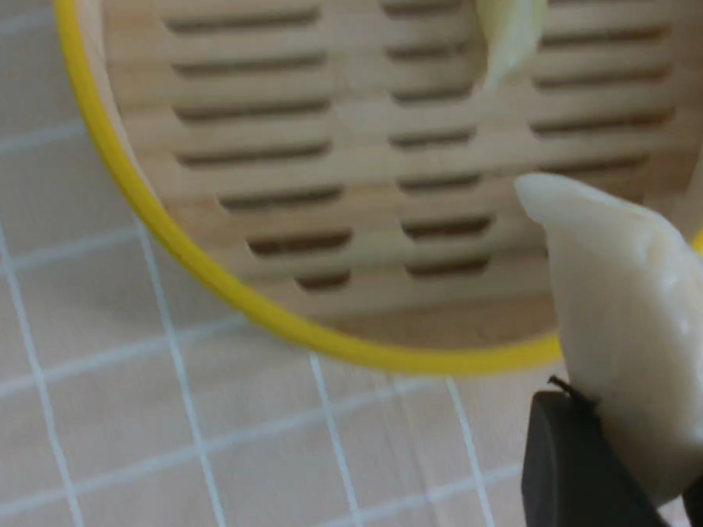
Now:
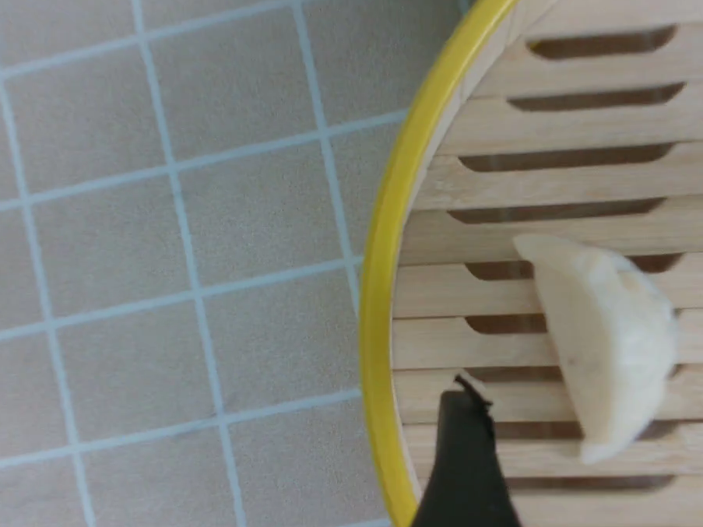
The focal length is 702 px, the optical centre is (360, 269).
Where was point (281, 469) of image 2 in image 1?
[33, 183]
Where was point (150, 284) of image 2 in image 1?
out of view
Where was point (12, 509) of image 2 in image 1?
out of view
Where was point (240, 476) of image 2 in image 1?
out of view
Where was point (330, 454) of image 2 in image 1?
[75, 168]
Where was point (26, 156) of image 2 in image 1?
out of view
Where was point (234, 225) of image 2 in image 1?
out of view
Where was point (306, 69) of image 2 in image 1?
out of view
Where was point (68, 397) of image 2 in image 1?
out of view
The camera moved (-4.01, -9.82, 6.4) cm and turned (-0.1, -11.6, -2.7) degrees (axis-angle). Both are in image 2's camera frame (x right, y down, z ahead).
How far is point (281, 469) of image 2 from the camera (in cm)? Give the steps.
In image 1: (33, 183)
Lens distortion: small
Corrected for the turn = (33, 183) rotated by (0.1, 11.6, 2.7) degrees = (197, 177)
Parallax in y = 177 − 469 = -292 px
Pixels from centre = 177 − 269 = -92 px
Depth = (focal length × move down − pixels from centre × move ahead) / parallax = (702 × (-9.82) − (-92) × 6.4) / (-292) = (-6893.64 − (-588.8)) / (-292) = -6304.84 / (-292) = 21.6 cm
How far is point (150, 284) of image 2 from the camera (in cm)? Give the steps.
In image 1: out of view, so can't triangulate
Depth by eye ≈ 21.9 cm
